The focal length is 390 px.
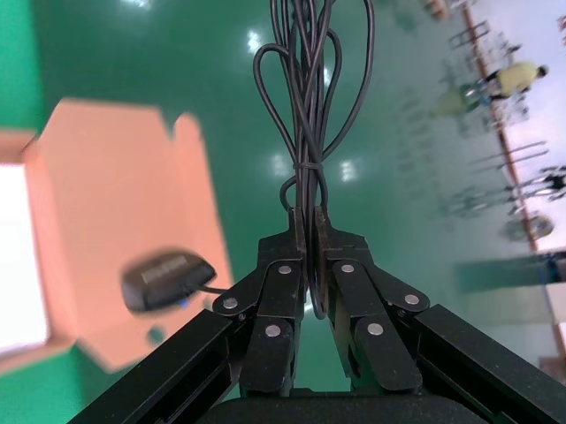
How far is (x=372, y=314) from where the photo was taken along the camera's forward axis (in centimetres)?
9.3

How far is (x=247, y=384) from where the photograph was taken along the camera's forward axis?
0.075 m

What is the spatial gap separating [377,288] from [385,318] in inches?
0.61

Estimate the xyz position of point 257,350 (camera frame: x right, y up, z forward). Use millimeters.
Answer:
(-6, -30, 84)

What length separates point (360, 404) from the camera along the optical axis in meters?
0.066

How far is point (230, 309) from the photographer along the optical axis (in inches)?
3.94

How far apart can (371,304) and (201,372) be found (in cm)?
4.4

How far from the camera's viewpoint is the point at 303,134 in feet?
0.476

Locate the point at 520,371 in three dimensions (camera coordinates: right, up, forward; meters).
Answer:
(0.048, -0.032, 0.077)

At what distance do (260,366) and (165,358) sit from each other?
0.068 ft

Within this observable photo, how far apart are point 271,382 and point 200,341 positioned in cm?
2.1

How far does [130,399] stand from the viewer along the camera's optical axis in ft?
0.236

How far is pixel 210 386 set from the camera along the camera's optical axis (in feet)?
0.291

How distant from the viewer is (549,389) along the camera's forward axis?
72mm

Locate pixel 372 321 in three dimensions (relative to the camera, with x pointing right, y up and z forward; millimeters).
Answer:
(21, -26, 91)

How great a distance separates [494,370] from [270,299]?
5.3 centimetres

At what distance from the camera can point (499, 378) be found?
75 millimetres
